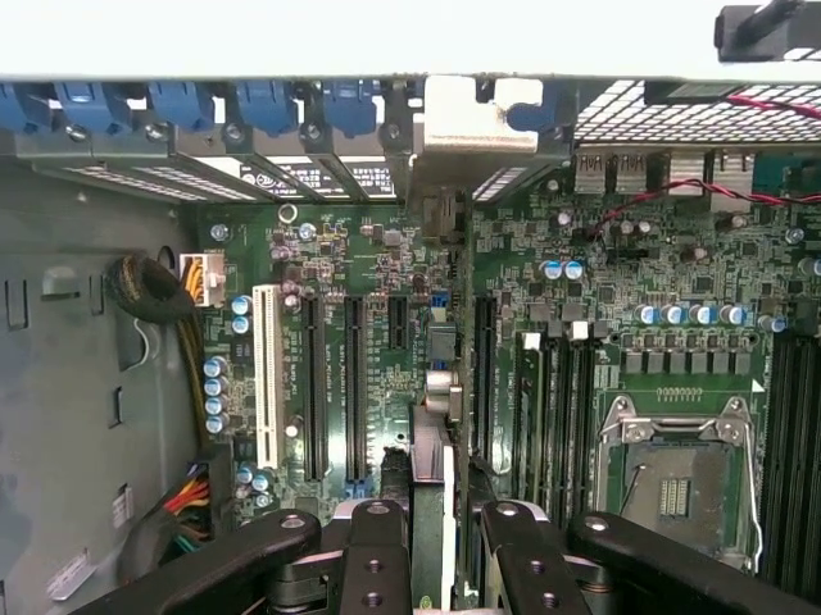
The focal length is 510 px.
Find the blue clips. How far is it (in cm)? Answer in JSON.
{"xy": [264, 109], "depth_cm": 11.6}
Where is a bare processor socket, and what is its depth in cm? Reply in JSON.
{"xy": [674, 481], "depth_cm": 24.6}
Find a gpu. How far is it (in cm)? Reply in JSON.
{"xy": [432, 513], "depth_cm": 12.5}
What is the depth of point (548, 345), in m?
0.229
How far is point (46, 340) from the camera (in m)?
0.152
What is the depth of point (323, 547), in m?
0.098
